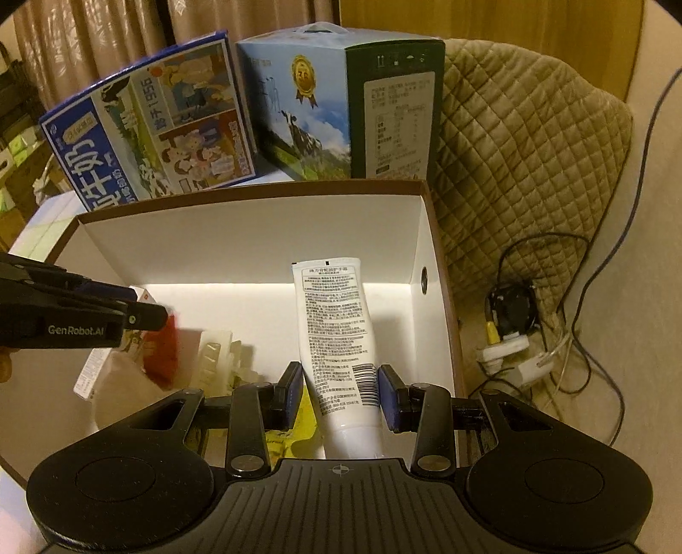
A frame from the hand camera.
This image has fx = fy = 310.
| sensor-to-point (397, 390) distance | 10.7cm |
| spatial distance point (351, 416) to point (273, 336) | 16.7cm |
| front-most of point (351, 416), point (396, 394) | point (396, 394) |
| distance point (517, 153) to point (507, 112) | 7.1cm |
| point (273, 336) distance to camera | 28.1cm |
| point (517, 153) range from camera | 39.7cm |
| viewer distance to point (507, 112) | 35.2cm |
